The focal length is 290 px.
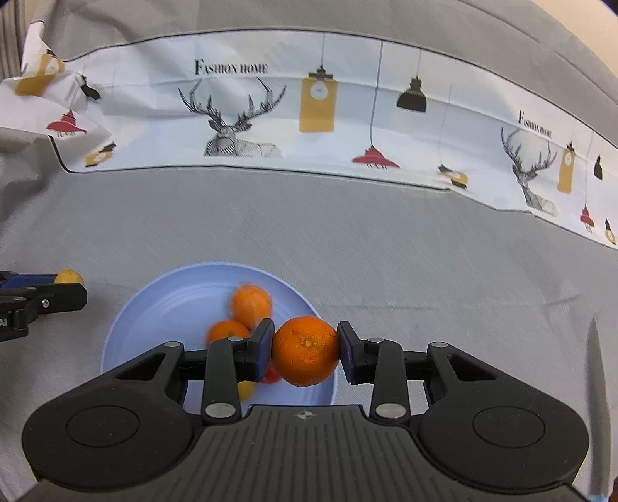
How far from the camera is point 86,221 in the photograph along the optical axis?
313mm

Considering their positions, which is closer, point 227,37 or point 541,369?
point 541,369

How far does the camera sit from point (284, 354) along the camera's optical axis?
4.85 inches

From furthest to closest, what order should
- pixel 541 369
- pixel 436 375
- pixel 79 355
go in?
pixel 541 369 > pixel 79 355 > pixel 436 375

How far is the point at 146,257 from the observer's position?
0.295 meters

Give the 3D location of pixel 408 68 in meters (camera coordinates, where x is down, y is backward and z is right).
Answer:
(-0.335, -0.405, 0.180)

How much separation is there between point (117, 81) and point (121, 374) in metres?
0.561

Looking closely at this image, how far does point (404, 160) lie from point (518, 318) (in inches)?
12.78

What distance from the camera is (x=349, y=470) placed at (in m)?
0.041

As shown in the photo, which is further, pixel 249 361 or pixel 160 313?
pixel 160 313

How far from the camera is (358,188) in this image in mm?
405

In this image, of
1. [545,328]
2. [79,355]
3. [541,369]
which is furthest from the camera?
[545,328]

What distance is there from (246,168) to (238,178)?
0.026 meters

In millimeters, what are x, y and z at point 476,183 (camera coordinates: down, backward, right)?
(-136, -445, 308)

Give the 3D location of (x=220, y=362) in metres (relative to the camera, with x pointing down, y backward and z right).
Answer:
(0.031, -0.080, -0.026)

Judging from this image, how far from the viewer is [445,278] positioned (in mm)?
319

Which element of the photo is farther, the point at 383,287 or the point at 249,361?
the point at 383,287

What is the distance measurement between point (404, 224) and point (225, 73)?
0.392 metres

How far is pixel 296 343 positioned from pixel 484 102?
0.569 m

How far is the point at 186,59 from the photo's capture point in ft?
1.263

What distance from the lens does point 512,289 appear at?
31.8cm

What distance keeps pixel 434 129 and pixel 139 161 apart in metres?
0.533

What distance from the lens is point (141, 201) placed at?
34.6cm
